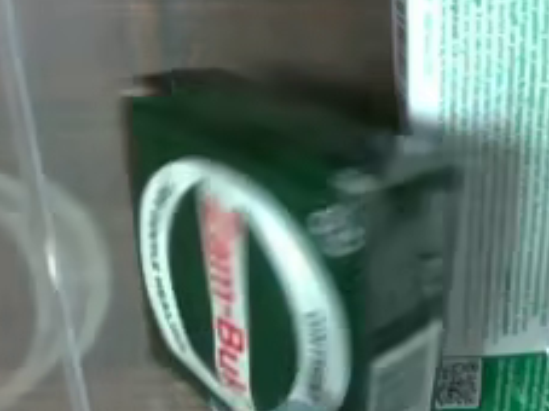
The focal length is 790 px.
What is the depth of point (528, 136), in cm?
15.9
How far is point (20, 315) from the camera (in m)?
0.206
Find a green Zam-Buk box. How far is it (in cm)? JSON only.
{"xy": [293, 201], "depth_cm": 13.5}
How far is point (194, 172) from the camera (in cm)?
14.5
